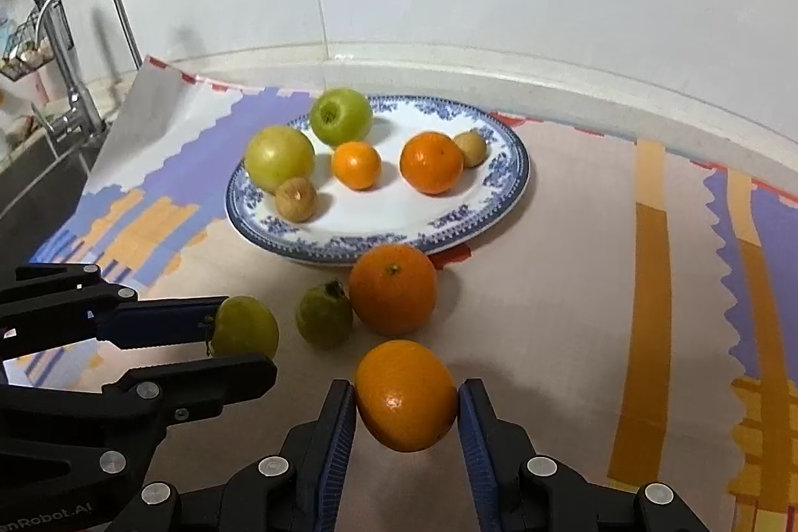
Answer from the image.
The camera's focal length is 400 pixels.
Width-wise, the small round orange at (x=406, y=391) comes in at 2.9 cm.
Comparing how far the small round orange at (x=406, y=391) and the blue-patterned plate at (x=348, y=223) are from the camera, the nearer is the small round orange.
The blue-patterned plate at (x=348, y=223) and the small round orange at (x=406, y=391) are 15.8 cm apart.
